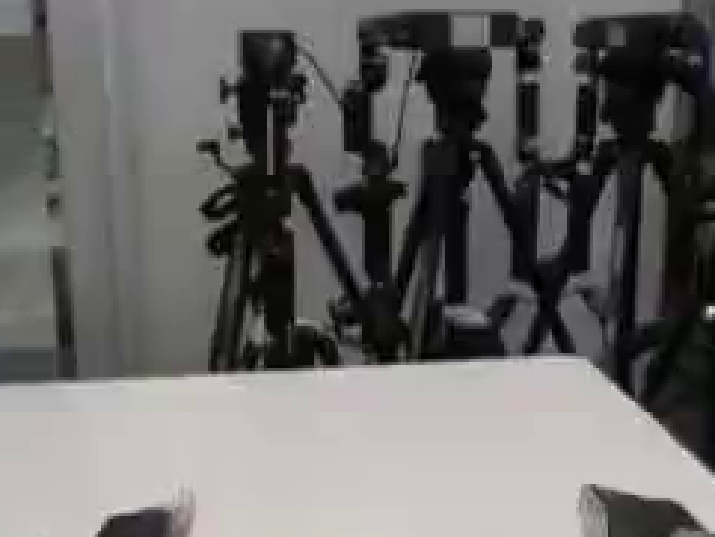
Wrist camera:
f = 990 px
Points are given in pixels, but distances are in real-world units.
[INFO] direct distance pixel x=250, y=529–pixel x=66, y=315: 0.62 m
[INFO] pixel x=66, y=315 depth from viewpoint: 1.08 m
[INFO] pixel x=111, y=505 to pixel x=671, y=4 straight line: 1.61 m
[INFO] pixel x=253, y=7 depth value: 1.73 m
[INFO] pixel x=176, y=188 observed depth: 1.75 m
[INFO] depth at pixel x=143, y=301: 1.76 m
